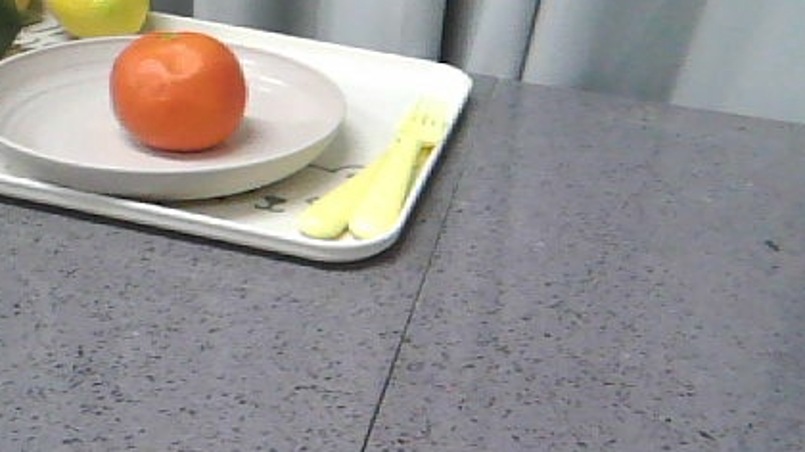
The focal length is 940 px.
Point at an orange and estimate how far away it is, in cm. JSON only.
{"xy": [179, 90], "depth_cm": 47.6}
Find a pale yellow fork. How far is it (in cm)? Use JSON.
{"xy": [382, 179], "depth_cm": 48.1}
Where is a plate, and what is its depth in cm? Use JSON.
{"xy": [43, 115], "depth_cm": 53.4}
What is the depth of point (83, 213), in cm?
45.2
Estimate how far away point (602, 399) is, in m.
0.358
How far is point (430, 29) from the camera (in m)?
0.664
